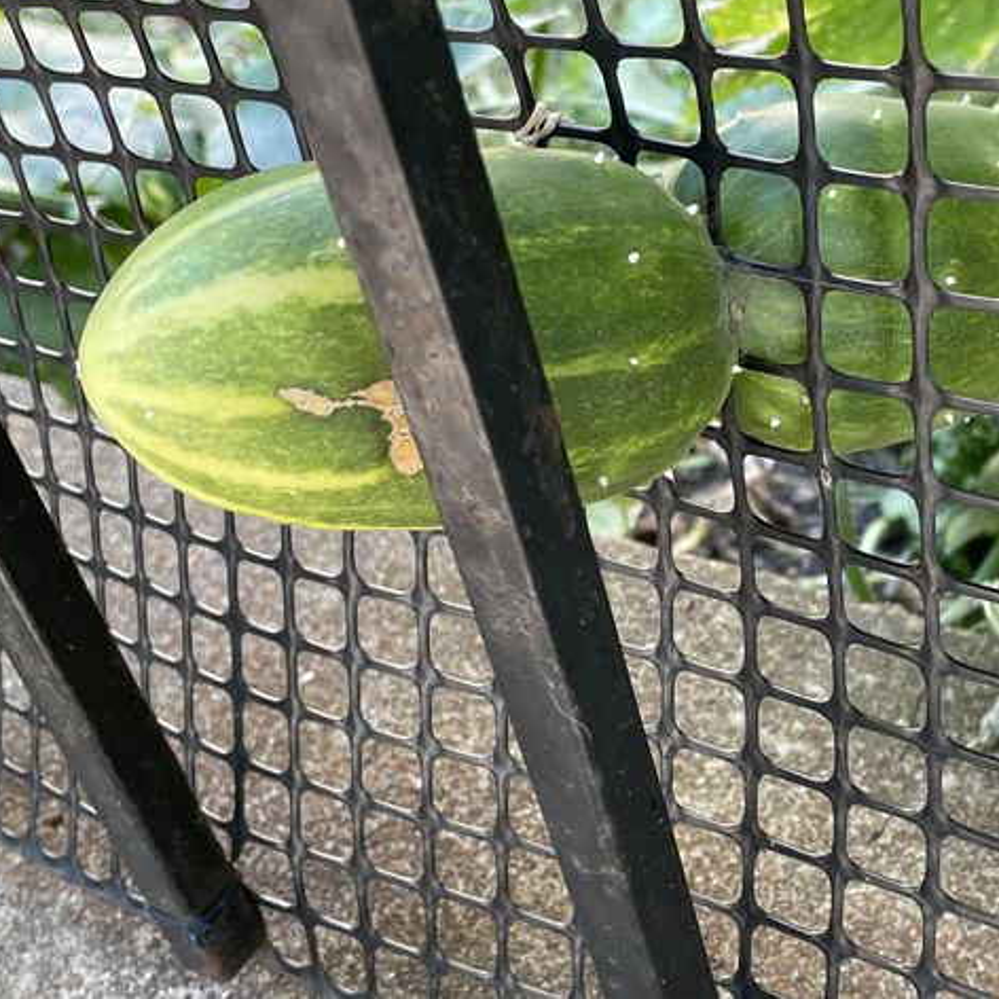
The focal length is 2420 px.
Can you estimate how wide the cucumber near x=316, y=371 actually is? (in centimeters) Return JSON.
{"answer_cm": 6.0}
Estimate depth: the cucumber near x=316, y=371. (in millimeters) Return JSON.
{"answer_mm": 380}
